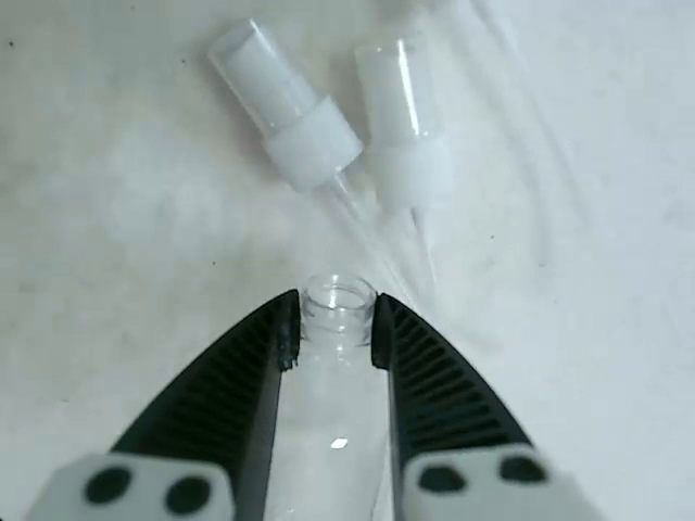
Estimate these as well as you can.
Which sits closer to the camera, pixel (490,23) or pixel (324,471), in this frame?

pixel (490,23)

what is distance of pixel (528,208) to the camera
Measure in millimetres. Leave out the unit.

160

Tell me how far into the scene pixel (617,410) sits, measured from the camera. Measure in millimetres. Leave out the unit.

191

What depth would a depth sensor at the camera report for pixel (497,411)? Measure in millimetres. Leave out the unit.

94

